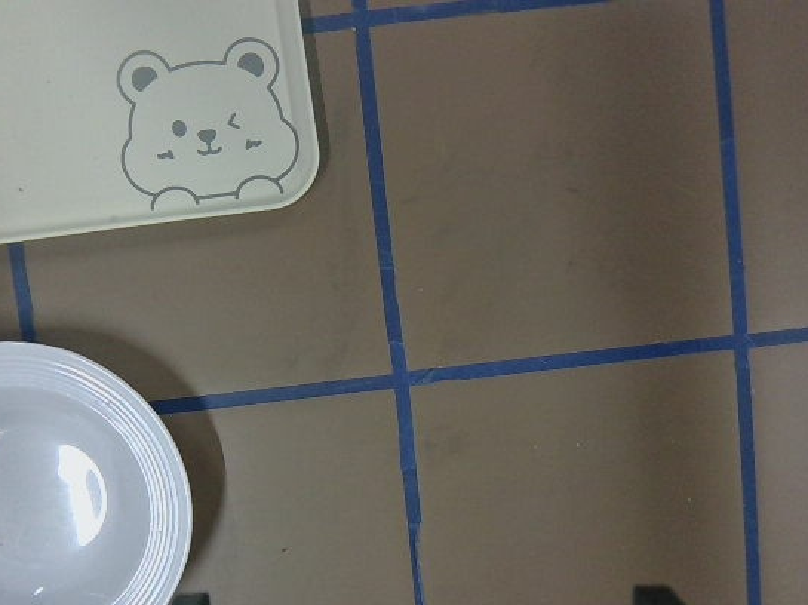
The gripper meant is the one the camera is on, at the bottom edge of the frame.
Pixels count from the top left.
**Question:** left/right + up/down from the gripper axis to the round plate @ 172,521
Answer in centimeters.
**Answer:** Go 13.9 centimeters to the left and 8.2 centimeters down.

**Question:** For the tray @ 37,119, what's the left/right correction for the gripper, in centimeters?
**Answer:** Around 22.5 centimeters to the left.

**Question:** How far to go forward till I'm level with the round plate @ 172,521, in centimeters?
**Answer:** Approx. 28.2 centimeters.

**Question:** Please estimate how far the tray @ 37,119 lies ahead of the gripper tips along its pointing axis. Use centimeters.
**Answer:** Something like 30.4 centimeters.

